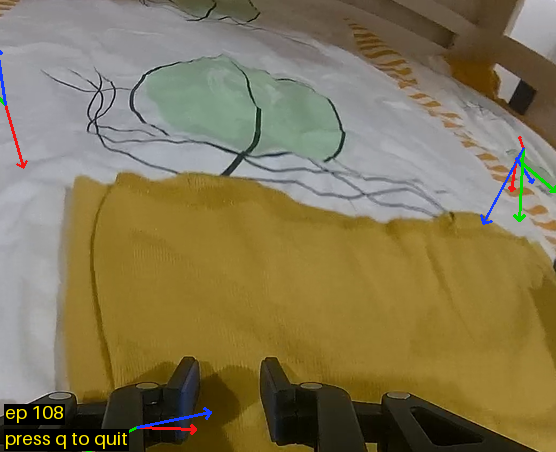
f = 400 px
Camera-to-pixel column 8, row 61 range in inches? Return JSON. {"answer_in": 14.4}
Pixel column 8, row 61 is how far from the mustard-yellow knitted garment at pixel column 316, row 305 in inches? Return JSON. {"answer_in": 17.6}
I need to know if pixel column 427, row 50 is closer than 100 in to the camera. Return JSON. {"answer": true}
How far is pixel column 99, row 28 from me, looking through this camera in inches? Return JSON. {"answer_in": 20.3}
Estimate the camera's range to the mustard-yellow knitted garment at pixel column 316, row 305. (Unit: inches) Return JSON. {"answer_in": 8.6}
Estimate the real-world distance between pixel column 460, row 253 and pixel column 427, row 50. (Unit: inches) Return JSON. {"answer_in": 43.3}
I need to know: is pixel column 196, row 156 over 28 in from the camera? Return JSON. {"answer": false}
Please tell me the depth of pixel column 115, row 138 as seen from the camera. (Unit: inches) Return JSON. {"answer_in": 12.1}
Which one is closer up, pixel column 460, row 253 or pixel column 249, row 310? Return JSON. {"answer": "pixel column 249, row 310"}
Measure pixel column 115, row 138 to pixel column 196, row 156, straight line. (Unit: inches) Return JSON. {"answer_in": 2.8}
